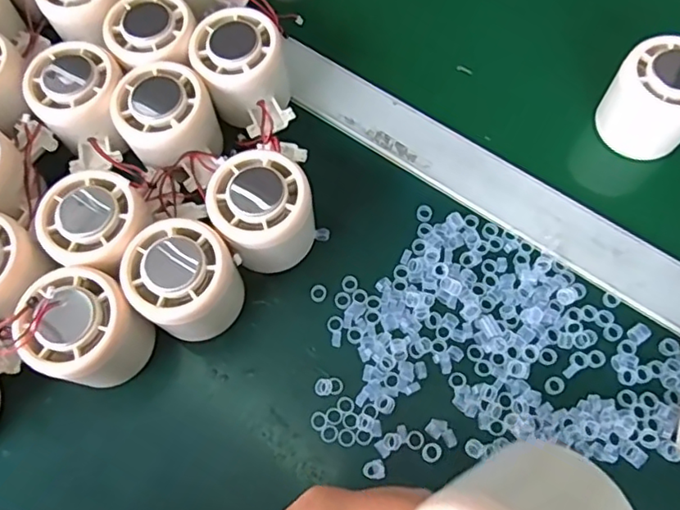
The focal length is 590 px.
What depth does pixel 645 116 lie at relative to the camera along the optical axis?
350 mm

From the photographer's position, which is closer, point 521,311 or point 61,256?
point 61,256

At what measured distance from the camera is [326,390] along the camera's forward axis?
32.7 centimetres

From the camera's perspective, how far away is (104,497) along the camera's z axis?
12.60 inches

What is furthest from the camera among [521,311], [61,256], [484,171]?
[484,171]

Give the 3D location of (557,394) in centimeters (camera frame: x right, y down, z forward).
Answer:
(11.9, 7.7, 32.2)

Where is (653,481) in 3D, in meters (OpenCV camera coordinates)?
(0.162, 0.117, 0.305)

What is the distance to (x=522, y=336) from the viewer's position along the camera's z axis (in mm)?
334

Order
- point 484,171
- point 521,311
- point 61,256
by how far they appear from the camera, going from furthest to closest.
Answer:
point 484,171 > point 521,311 > point 61,256

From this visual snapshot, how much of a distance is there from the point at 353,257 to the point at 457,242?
0.208ft

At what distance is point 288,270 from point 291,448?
3.97 inches

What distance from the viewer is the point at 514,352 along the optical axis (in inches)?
13.01

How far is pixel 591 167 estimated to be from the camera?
16.63 inches

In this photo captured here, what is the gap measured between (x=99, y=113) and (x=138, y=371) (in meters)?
0.151

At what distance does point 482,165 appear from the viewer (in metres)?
0.378

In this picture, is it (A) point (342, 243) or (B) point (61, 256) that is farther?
(A) point (342, 243)

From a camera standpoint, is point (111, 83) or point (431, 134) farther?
point (431, 134)

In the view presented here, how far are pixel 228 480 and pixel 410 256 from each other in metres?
0.162

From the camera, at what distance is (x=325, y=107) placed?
39.7 cm

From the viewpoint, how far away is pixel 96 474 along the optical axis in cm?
32.4

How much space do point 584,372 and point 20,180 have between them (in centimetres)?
34.0

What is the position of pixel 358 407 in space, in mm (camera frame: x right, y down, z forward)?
(10, 83, 322)

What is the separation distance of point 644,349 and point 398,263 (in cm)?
14.6
